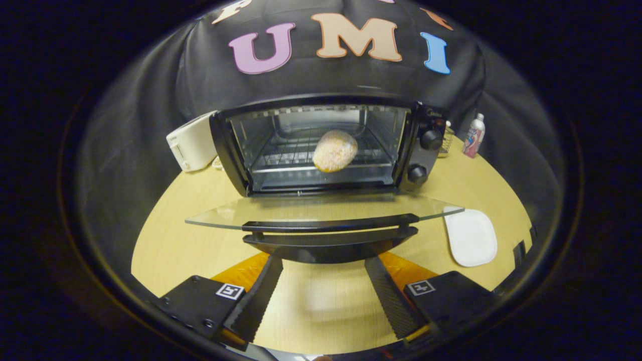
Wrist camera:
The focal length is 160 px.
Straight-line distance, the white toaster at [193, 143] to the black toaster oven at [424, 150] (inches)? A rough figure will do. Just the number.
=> 22
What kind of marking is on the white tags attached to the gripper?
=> Black-and-white square marker pattern
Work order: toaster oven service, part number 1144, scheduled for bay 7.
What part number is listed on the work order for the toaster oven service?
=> 1144
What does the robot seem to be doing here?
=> Loading or unloading a toaster oven
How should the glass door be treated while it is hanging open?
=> Gently, without pressing down on it
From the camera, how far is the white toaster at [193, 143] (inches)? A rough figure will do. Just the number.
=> 14
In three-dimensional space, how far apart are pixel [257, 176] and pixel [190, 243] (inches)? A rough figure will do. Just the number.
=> 8
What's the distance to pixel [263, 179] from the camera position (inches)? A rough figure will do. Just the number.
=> 11
